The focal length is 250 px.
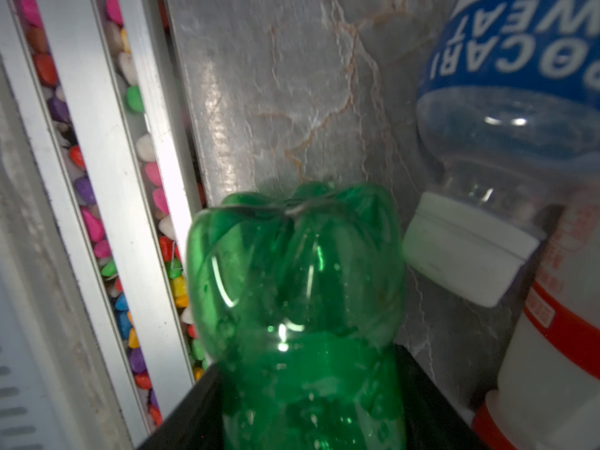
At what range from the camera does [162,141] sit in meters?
0.106

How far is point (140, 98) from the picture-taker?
0.339 feet

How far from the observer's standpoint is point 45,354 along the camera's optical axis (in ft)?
0.416

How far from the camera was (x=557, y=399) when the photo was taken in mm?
87

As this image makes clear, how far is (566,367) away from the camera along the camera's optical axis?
8.3 cm

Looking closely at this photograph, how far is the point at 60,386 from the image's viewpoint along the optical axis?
131 millimetres

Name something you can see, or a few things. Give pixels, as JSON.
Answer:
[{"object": "green plastic bottle", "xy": [296, 280]}, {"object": "blue-labelled clear bottle", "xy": [533, 78]}]

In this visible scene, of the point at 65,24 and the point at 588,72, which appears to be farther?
the point at 65,24

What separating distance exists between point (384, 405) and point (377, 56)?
0.110m

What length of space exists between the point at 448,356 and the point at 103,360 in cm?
16.8

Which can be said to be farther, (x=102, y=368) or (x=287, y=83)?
(x=102, y=368)

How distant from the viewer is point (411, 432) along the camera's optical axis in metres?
0.073

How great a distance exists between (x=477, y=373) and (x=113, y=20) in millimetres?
215

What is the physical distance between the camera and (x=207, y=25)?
9.3cm

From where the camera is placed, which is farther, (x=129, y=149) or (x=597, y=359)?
(x=129, y=149)

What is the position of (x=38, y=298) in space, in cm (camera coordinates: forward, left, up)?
(12.1, 11.7, -3.1)

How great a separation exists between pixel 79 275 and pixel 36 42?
9.0cm

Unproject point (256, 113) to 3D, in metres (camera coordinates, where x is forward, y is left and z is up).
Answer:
(0.100, 0.017, 0.042)
